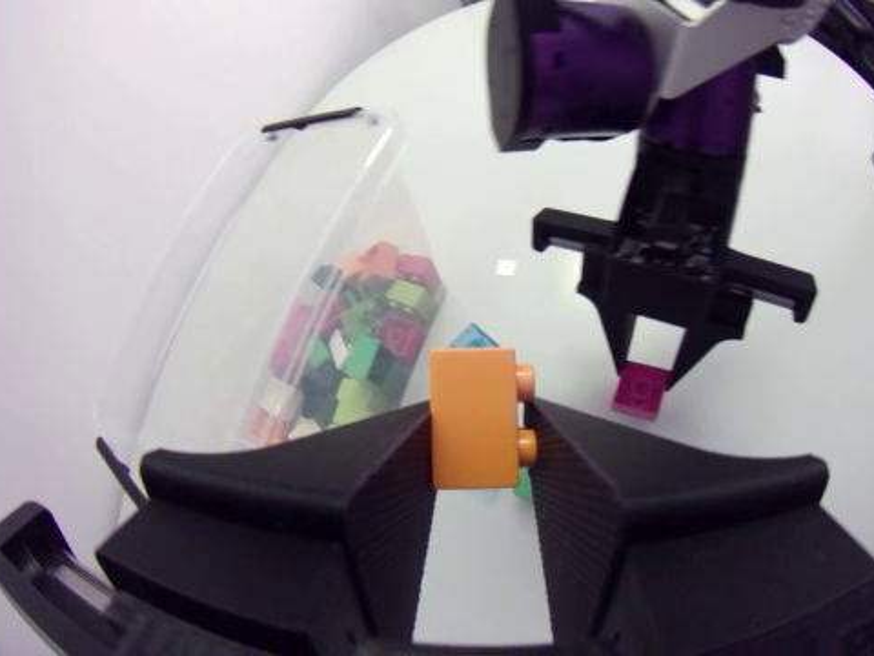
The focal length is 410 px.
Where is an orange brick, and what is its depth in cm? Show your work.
Position in the image: (474, 420)
Opposite edges: (479, 347), (486, 487)
Apparent span = √((486 − 479)² + (487 − 347)²) = 140 px
Physical span ≈ 3.3 cm
Depth = focal length × physical span ÷ apparent span = 410 × 3.3 ÷ 140 = 9.7 cm
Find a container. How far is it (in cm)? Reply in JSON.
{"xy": [237, 257], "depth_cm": 31.4}
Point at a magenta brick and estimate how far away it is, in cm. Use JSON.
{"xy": [641, 387], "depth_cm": 24.7}
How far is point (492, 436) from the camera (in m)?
0.089
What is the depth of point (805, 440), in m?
0.227
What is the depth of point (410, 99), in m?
0.569
